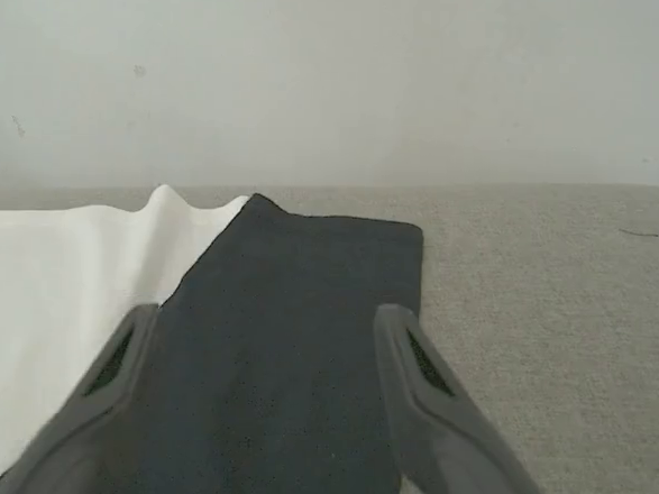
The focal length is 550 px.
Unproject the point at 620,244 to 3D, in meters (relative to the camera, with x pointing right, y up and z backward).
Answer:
(0.157, 0.001, -0.320)

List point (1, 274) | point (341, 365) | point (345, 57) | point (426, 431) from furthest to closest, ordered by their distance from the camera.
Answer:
point (345, 57) > point (1, 274) > point (341, 365) > point (426, 431)

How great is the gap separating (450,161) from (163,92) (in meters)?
0.256

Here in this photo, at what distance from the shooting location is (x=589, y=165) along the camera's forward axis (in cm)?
50.4

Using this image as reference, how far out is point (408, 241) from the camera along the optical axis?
0.998ft

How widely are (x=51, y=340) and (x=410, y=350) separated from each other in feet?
0.603

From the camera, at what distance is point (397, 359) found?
9.9cm

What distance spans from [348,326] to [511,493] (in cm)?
16.9

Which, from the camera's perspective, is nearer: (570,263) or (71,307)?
(71,307)

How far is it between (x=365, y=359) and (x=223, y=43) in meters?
0.313

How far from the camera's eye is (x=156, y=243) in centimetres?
28.3

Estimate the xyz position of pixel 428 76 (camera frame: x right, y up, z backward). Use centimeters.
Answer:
(7.7, 13.6, -45.6)

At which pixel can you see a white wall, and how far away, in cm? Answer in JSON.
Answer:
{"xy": [275, 17], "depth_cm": 42.5}

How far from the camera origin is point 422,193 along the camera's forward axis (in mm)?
377

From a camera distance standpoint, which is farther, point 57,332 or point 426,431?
point 57,332

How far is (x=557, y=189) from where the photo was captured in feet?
1.280

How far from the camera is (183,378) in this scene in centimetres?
20.8

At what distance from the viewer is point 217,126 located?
18.89 inches
